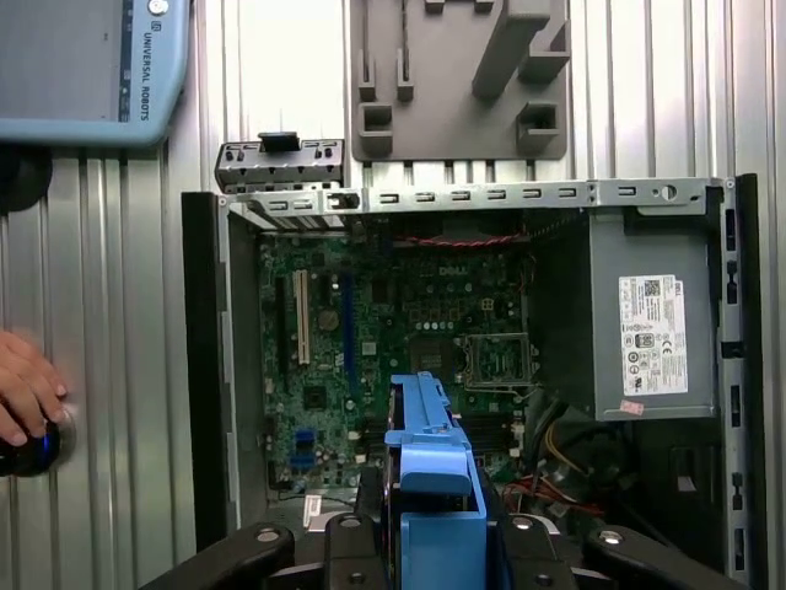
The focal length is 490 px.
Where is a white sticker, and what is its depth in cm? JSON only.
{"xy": [651, 300], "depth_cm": 31.4}
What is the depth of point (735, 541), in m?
0.31
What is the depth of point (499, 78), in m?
0.43
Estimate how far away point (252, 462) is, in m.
0.38
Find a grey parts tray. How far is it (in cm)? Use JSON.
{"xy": [459, 79], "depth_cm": 46.3}
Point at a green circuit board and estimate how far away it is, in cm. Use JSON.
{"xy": [359, 314], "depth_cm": 45.4}
